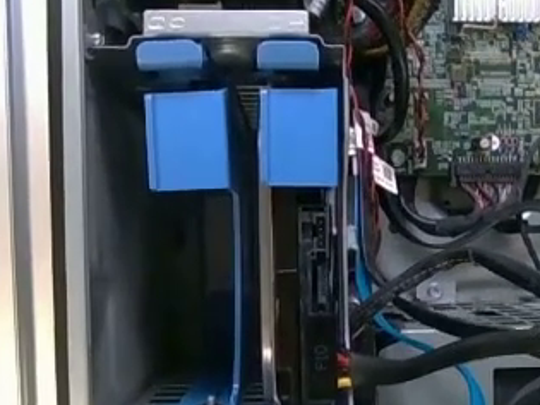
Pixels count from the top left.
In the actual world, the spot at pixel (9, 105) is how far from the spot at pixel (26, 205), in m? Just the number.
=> 0.049
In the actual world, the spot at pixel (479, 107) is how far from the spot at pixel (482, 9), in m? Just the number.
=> 0.045
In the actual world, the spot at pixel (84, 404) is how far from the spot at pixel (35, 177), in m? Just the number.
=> 0.192
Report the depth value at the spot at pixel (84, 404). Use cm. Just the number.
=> 17.5
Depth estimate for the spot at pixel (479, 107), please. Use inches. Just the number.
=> 12.6
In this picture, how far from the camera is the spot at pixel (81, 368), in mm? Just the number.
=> 175
